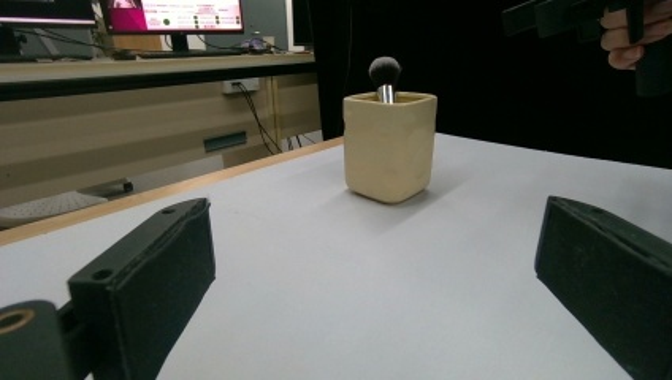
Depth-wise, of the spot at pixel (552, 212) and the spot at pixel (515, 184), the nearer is the spot at pixel (552, 212).
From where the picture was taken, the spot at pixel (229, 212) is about 36.9 centimeters away.
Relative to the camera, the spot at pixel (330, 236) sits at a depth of 31.8 centimeters.
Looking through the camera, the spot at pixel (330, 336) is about 20.9 centimeters away.
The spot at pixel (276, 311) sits 23.0 centimeters from the camera.
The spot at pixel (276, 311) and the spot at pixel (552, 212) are 19.0 centimeters apart.
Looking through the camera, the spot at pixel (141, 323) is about 6.5 centimeters away.
